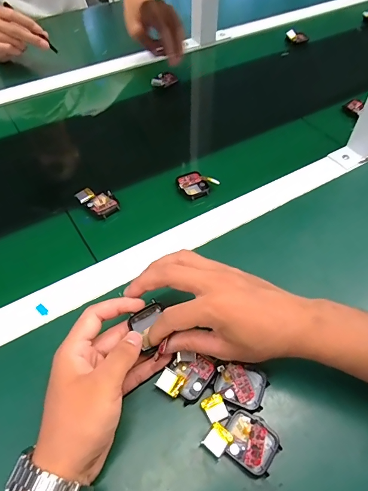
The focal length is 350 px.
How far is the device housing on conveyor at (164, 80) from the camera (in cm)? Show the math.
Opposite edges: (151, 85), (176, 75)
Physical size ≈ 5.0 cm
Apparent size = √((176 - 151)² + (85 - 75)²) = 27 px
Distance from the camera = focal length · physical size / apparent size = 350 · 5.0 / 27 = 64.8 cm
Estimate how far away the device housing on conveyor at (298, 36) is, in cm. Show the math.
Opposite edges: (285, 33), (307, 41)
Physical size ≈ 5.2 cm
Apparent size = √((307 - 285)² + (41 - 33)²) = 23 px
Distance from the camera = focal length · physical size / apparent size = 350 · 5.2 / 23 = 79.1 cm
